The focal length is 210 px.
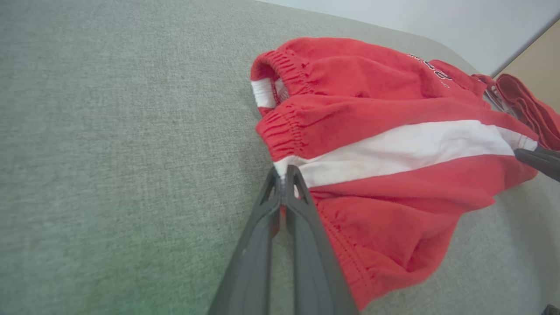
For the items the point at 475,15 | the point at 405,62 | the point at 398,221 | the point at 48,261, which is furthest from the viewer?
the point at 475,15

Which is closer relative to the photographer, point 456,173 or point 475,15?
point 456,173

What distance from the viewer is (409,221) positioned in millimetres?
114

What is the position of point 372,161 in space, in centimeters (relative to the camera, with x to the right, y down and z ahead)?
(5.9, -0.4, 13.5)

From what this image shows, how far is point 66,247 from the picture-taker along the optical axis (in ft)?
0.275

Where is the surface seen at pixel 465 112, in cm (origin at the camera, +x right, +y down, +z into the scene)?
(16.2, -4.8, 17.9)

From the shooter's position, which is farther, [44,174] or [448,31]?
[448,31]

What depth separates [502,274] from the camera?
16.1 centimetres

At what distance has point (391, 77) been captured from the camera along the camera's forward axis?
0.187m

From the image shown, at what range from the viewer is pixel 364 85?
0.166m

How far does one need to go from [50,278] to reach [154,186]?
0.173 ft

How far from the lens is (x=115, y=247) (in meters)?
0.090

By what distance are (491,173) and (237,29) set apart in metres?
0.279

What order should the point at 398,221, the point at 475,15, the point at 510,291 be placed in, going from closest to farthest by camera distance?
the point at 398,221
the point at 510,291
the point at 475,15

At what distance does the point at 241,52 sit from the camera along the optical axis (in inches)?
7.44

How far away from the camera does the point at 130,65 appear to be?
14.1cm

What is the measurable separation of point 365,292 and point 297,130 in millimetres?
86

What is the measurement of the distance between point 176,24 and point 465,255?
0.311m

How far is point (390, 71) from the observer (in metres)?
0.187

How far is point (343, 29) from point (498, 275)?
1.118 feet

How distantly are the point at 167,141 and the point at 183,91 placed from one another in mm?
43

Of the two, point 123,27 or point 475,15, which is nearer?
point 123,27

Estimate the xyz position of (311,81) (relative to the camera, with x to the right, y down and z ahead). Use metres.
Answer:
(0.020, -0.055, 0.137)
